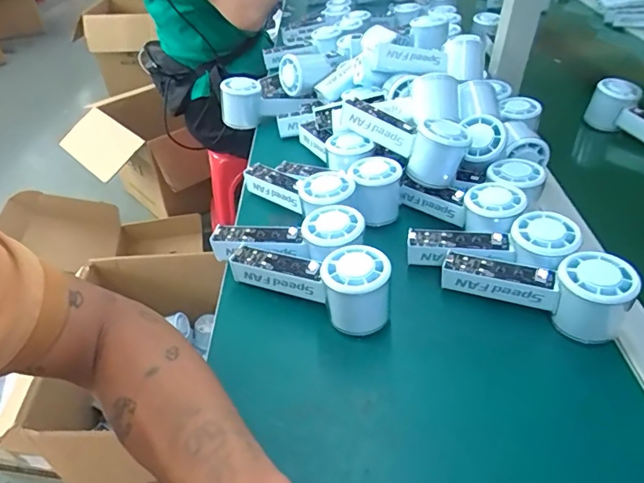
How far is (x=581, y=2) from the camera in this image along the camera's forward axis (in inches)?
47.55

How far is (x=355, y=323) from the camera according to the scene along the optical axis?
1.283ft

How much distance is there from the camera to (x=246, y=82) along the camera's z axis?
675 millimetres

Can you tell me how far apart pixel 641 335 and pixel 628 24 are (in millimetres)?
898

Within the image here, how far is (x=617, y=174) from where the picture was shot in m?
0.692

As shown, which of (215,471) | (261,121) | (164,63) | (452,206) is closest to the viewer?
(215,471)

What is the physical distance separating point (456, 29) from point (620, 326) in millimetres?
663

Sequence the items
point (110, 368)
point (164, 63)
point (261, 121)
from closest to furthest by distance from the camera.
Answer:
point (110, 368) < point (261, 121) < point (164, 63)

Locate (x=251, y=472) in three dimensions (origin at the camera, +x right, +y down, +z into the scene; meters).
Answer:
(-0.038, 0.124, 0.249)

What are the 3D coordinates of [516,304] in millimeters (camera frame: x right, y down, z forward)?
(174, 56, 417)

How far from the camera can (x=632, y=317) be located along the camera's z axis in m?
0.410

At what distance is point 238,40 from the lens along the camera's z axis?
3.497ft

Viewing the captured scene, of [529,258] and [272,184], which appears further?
[272,184]

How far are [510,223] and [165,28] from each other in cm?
96.2

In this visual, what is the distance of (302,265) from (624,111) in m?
0.541

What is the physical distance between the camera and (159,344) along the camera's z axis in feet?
1.116

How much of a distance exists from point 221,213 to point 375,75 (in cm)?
91.8

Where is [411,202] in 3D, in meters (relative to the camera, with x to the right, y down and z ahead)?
(0.102, -0.045, 0.531)

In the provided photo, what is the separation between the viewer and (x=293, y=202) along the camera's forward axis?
51.6 cm

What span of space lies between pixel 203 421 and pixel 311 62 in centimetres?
57.4

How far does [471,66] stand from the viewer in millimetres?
651

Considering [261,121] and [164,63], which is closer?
[261,121]

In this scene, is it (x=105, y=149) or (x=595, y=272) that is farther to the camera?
(x=105, y=149)
